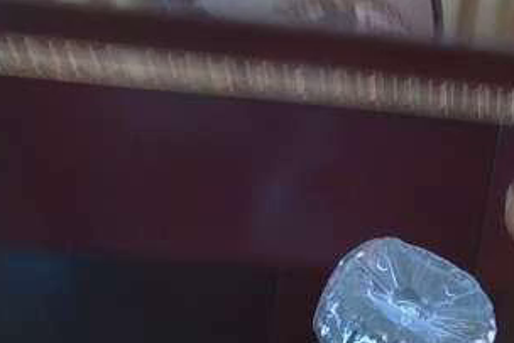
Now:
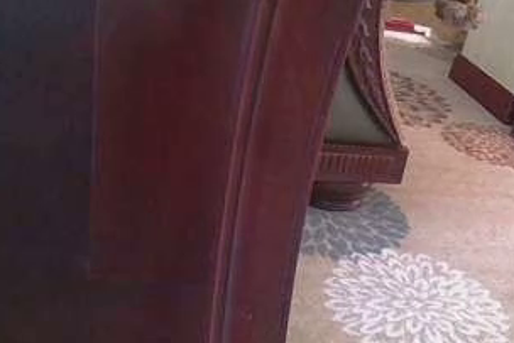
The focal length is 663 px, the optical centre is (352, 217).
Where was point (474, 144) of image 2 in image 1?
out of view
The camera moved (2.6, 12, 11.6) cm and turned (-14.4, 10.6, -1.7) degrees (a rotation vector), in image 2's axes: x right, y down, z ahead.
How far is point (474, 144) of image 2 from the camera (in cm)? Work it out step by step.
Same point in image 1: out of view, so can't triangulate
Depth by eye ≈ 185.0 cm
